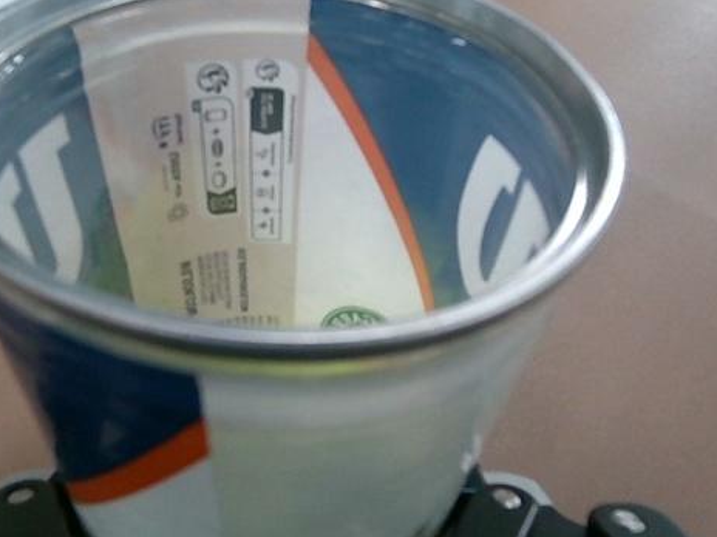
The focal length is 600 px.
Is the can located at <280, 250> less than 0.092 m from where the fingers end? Yep
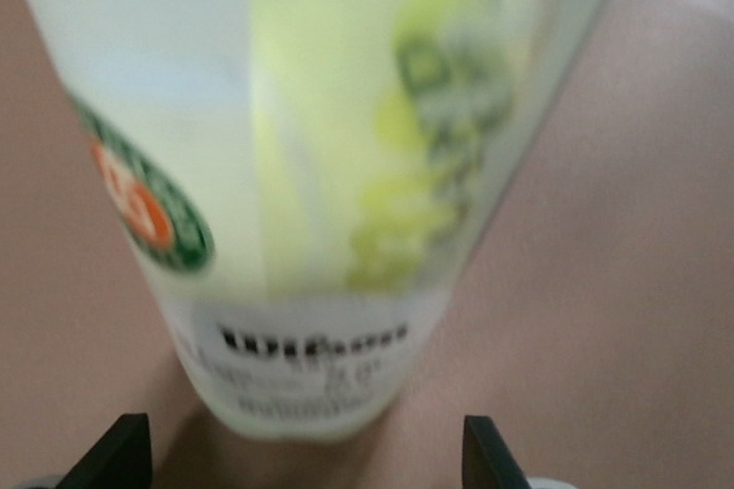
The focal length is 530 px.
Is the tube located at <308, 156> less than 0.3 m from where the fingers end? Yep
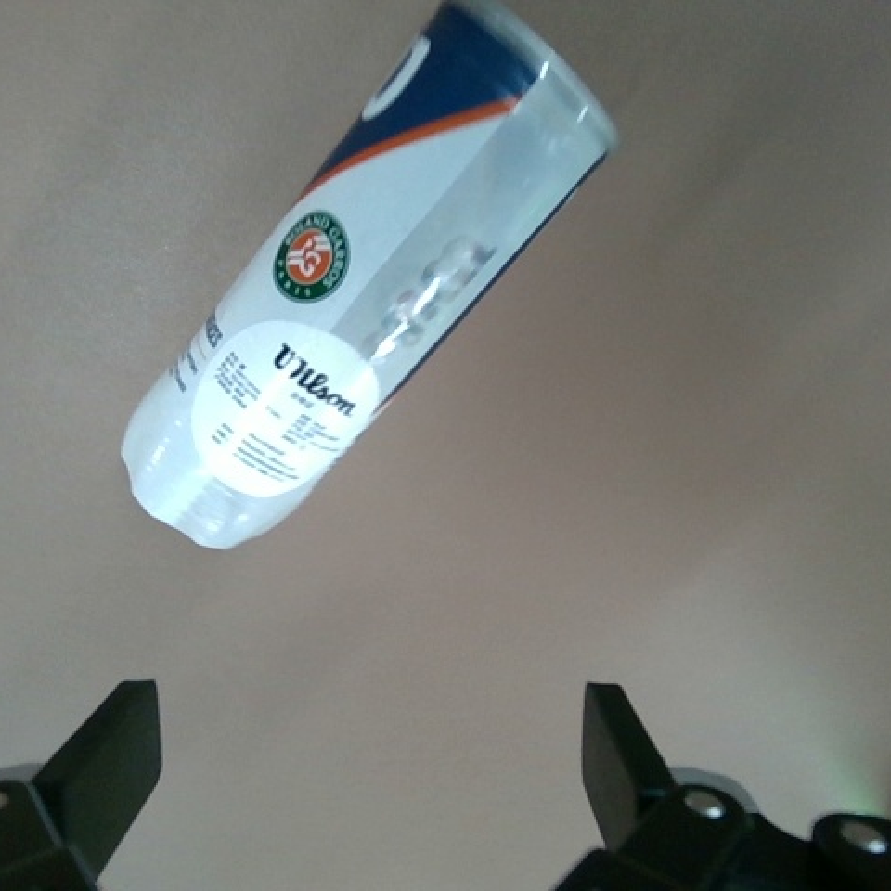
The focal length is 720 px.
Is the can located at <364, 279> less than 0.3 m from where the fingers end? Yep
